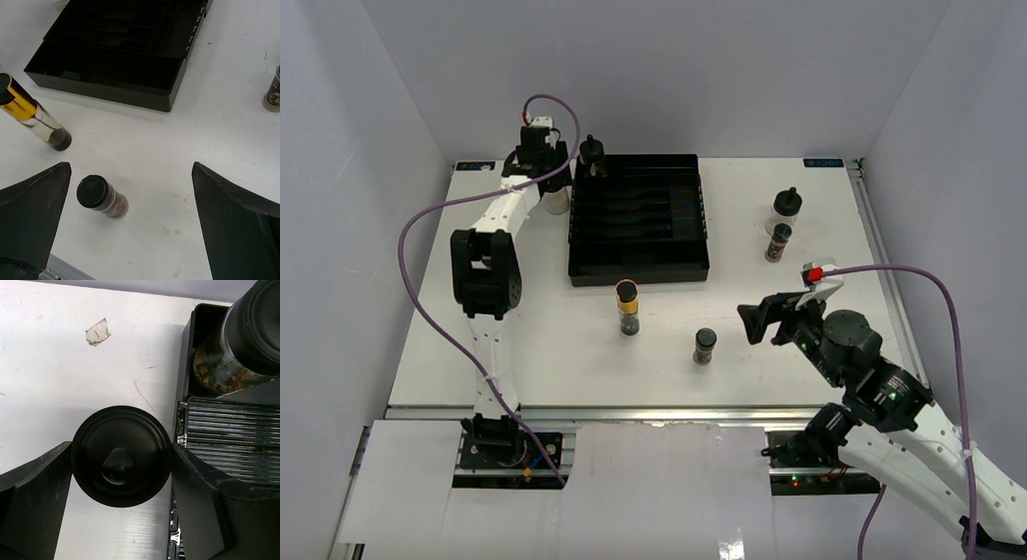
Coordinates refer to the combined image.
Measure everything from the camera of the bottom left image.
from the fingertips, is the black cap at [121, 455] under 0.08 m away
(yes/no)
Yes
